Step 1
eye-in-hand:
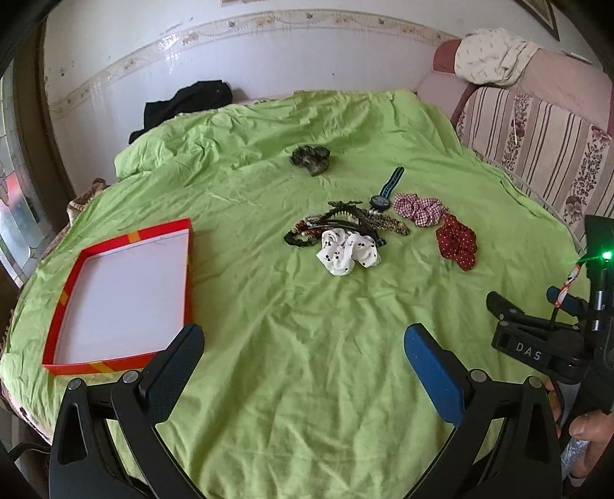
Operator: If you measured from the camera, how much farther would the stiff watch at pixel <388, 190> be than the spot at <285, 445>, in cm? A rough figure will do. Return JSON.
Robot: {"answer_cm": 30}
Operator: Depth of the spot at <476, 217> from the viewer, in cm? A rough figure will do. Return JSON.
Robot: {"answer_cm": 37}
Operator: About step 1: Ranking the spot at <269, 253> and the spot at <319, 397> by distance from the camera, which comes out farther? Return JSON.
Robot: {"answer": "spot at <269, 253>"}
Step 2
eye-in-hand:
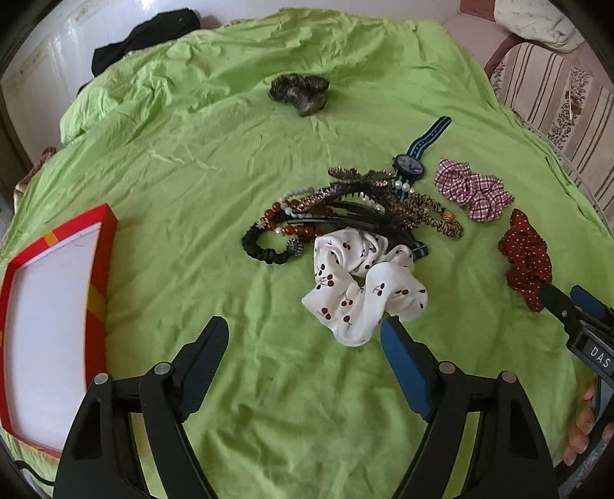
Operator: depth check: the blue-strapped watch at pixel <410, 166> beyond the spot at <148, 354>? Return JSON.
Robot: {"answer": true}
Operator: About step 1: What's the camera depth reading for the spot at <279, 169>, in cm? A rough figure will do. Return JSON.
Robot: {"answer_cm": 56}
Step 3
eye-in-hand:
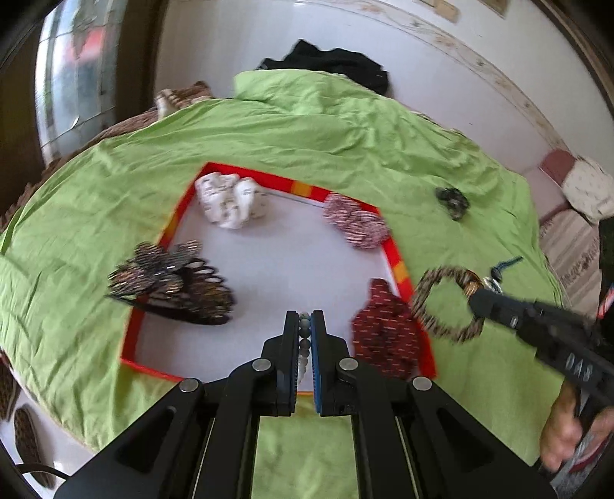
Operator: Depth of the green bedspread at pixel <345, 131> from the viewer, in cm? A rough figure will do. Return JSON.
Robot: {"answer_cm": 52}
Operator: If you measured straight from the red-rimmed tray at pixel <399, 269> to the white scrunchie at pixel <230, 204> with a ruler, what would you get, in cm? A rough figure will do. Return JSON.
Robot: {"answer_cm": 21}
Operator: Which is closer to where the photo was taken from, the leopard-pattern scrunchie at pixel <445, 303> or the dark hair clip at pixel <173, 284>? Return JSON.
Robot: {"answer": "dark hair clip"}
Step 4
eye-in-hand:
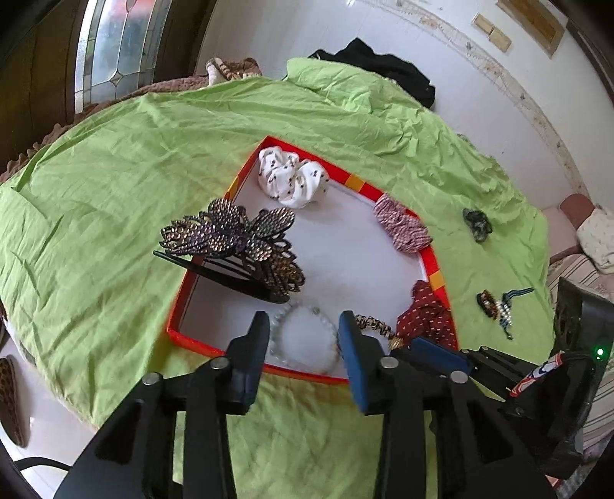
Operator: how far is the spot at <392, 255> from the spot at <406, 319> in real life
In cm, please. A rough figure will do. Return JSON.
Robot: {"answer_cm": 10}
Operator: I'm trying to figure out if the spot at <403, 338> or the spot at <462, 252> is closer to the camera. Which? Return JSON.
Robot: {"answer": "spot at <403, 338>"}
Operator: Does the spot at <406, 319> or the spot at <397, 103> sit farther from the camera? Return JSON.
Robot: {"answer": "spot at <397, 103>"}
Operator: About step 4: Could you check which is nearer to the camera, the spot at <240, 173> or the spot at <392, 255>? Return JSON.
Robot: {"answer": "spot at <240, 173>"}
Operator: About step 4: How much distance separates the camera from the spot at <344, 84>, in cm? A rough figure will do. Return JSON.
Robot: {"answer_cm": 50}
